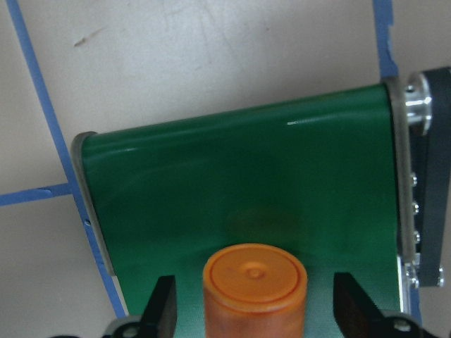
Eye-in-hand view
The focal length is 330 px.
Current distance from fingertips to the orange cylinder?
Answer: 20 mm
